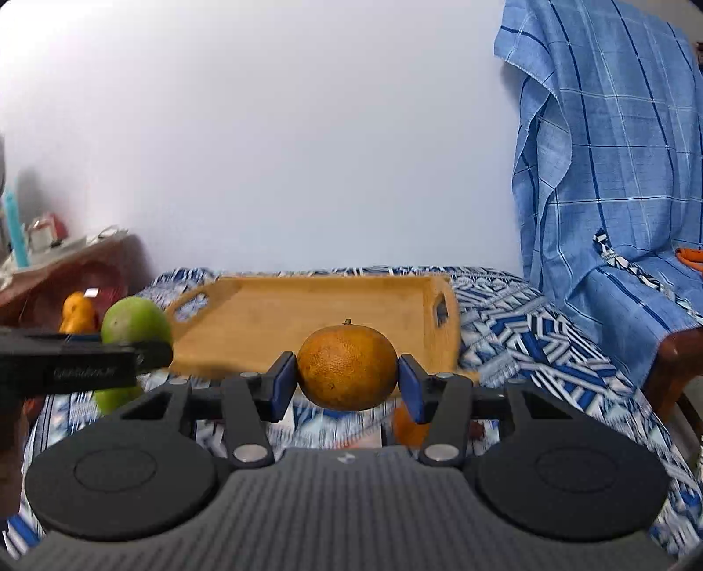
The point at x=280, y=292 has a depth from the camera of 19.9 inches.
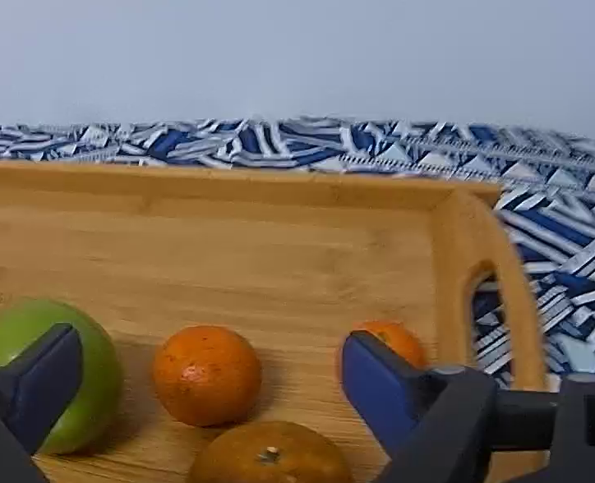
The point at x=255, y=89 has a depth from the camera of 21.4 inches.
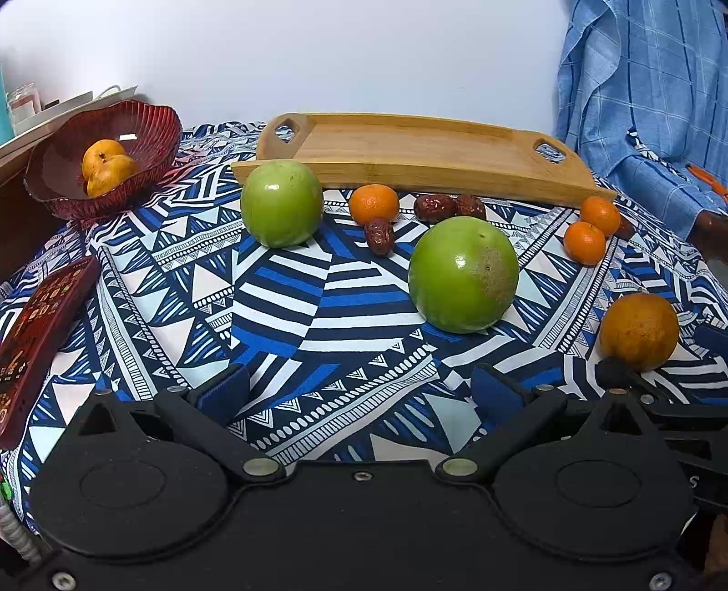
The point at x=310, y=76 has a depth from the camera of 22.6 inches.
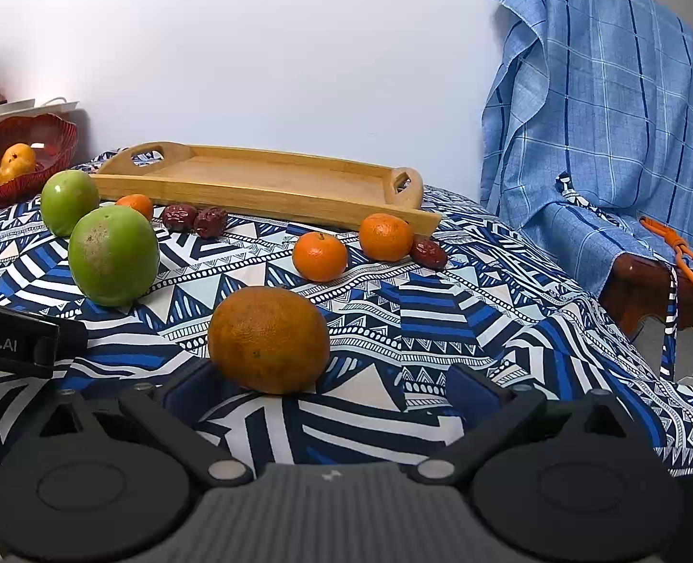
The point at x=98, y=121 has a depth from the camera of 24.9 inches.
